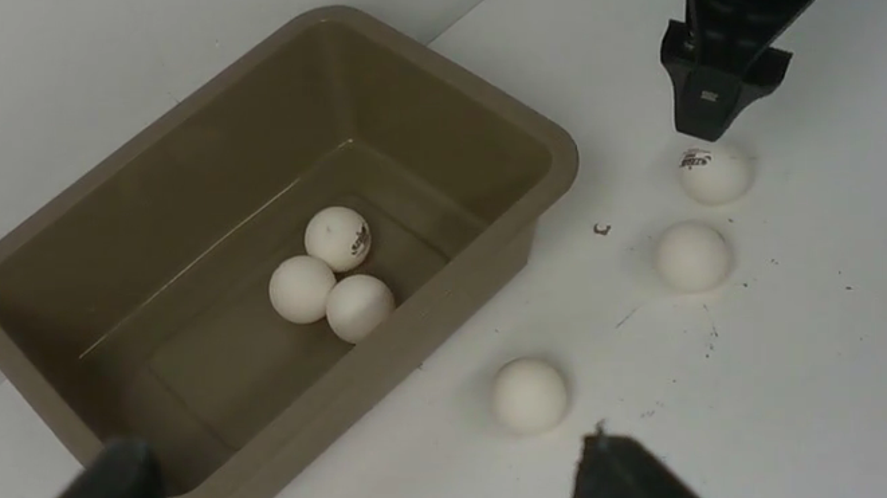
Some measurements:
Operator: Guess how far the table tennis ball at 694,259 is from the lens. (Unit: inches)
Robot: 25.8in
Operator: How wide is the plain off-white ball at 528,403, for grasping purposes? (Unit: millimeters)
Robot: 39mm
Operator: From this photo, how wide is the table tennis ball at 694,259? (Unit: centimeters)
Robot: 3.9cm
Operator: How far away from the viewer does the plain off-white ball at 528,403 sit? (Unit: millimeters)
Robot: 620mm
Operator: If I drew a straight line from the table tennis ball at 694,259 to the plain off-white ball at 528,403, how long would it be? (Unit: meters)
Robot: 0.124m
